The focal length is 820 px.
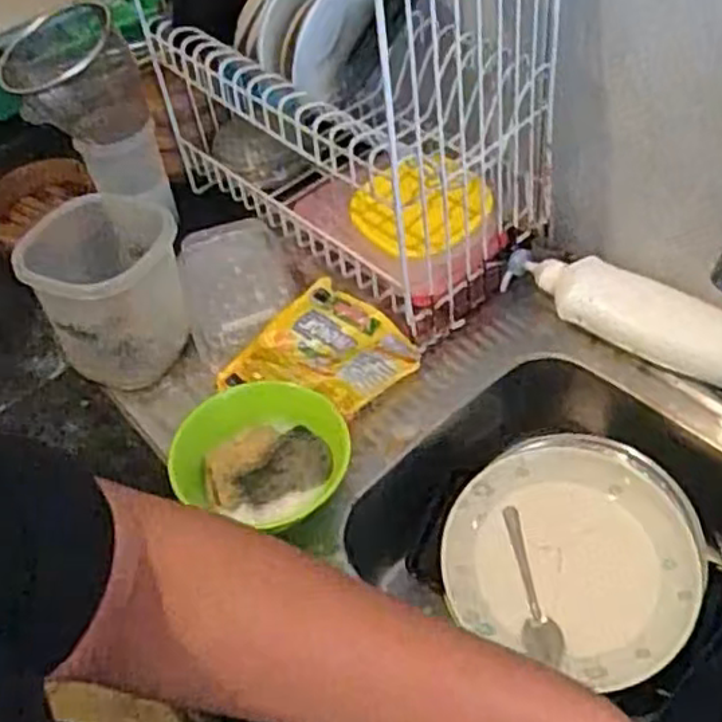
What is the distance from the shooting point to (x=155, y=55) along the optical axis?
0.94 meters

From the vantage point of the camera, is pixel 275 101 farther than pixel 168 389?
No

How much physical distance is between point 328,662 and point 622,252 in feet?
1.89

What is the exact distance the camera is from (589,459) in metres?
0.82

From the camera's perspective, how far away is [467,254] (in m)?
0.84

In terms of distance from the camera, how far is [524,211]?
895mm

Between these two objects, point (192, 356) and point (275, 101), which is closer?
point (275, 101)

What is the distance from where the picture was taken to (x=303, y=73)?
87.3 cm

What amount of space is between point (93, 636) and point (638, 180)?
0.63 meters

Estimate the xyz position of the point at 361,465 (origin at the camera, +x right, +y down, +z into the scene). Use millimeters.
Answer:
(1, 95, 791)

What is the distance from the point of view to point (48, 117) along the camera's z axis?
91.3 cm

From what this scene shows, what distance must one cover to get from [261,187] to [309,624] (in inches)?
26.99

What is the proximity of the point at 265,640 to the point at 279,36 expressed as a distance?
0.67 meters

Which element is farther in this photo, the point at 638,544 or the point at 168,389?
the point at 168,389

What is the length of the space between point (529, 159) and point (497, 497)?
0.35m

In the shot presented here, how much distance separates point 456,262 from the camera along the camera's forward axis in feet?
2.74

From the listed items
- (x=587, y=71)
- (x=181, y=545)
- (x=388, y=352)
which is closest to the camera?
(x=181, y=545)

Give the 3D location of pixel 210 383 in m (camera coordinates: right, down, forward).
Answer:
(-0.155, 0.020, 0.856)

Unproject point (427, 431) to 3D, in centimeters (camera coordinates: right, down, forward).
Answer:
(6.4, 6.6, 81.0)

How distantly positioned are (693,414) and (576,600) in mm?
209

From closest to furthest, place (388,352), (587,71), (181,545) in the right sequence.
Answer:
(181,545)
(587,71)
(388,352)

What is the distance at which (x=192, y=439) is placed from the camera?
77.9cm

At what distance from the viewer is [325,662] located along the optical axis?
394 millimetres
